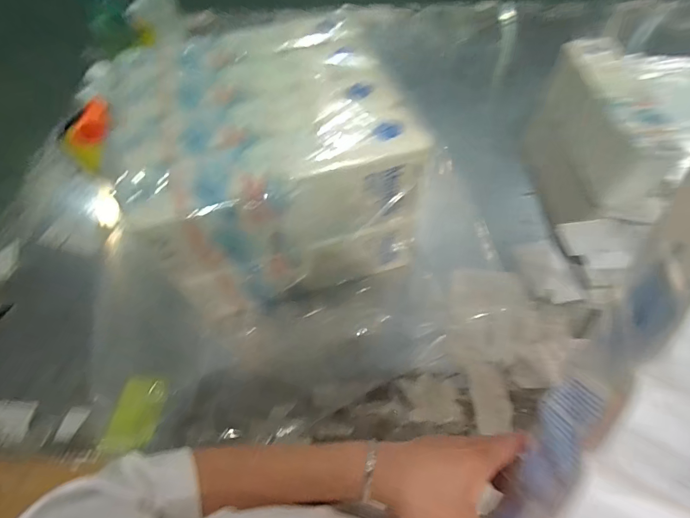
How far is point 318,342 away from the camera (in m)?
0.594

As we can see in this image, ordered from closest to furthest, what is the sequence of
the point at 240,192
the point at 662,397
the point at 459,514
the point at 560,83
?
the point at 662,397 → the point at 459,514 → the point at 240,192 → the point at 560,83

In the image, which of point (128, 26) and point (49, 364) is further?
point (128, 26)

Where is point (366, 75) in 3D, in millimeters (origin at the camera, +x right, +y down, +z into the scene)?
(31, -267, 540)

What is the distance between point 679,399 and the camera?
0.211 metres

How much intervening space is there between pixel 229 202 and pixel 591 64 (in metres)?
0.804

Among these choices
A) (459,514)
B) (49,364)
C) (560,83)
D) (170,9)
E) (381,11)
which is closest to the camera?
(459,514)

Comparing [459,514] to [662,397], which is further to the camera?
[459,514]

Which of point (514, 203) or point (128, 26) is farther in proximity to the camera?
point (128, 26)

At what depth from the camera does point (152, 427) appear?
51.9 centimetres

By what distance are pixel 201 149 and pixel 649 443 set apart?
0.507m

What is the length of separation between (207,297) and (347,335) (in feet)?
0.767

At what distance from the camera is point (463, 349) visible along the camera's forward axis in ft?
1.895

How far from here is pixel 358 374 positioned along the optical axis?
22.25 inches

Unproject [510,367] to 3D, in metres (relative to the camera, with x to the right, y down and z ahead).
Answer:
(0.261, 0.172, 0.567)

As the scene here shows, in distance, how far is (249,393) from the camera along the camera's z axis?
53.8cm

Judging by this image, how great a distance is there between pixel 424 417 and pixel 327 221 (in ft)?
1.050

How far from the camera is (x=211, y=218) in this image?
43.1 cm

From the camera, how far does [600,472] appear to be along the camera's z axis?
0.711 ft

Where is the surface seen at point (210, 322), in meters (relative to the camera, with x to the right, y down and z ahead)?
(-0.224, 0.105, 0.591)

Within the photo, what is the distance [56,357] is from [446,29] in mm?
1263

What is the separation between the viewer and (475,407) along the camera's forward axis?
1.755 ft

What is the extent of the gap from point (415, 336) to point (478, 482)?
0.346 meters
